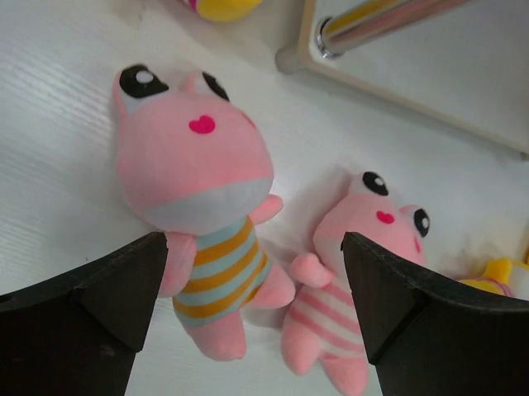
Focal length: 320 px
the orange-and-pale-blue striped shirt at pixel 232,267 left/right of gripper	left
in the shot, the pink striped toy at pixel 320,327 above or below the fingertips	below
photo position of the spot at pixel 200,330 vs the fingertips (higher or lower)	lower
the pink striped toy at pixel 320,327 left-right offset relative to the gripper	right by 5 cm
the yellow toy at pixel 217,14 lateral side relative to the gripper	left
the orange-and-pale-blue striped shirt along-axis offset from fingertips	2 cm
